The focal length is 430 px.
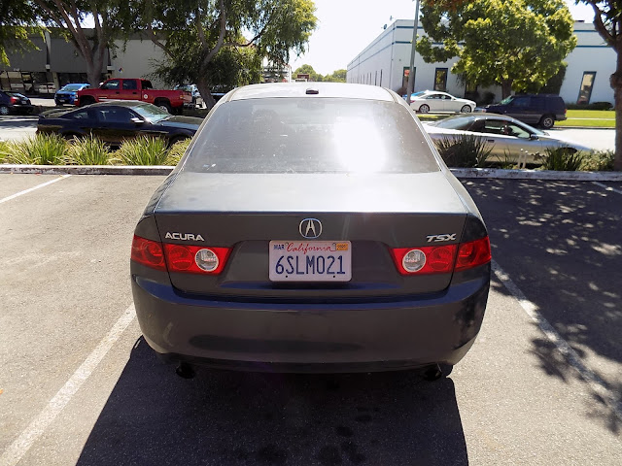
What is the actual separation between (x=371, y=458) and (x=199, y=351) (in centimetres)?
103

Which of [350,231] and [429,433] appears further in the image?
[429,433]

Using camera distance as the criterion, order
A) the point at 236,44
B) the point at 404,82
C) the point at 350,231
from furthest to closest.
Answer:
the point at 404,82 → the point at 236,44 → the point at 350,231

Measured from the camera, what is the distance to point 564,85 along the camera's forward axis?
41406 millimetres

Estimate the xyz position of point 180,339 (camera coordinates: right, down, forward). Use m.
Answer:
(-0.64, 0.52, 2.10)

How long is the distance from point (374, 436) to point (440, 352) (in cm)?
64

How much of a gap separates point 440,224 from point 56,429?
2.33 m

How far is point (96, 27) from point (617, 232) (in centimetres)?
2551

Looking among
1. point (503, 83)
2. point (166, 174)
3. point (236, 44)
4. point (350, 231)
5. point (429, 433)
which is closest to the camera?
point (350, 231)

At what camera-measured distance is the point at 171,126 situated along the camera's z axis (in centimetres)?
1045

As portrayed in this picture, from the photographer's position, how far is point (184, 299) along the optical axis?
2.06 m

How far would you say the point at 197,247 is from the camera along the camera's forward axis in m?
2.04

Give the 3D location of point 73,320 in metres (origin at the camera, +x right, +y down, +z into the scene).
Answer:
(-1.89, 0.70, 3.43)

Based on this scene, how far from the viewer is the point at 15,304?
3.66 meters

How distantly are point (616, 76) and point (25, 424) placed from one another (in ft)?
35.4

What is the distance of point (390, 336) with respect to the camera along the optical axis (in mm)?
2037

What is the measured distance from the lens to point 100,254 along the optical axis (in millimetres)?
4672

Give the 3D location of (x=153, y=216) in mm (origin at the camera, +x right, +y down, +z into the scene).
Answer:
(-762, -82, 2082)

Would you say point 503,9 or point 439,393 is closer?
point 439,393

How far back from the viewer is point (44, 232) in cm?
532

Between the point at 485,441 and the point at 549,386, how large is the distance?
74 cm

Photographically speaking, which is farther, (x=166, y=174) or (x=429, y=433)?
(x=166, y=174)

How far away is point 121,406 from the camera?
8.33 feet
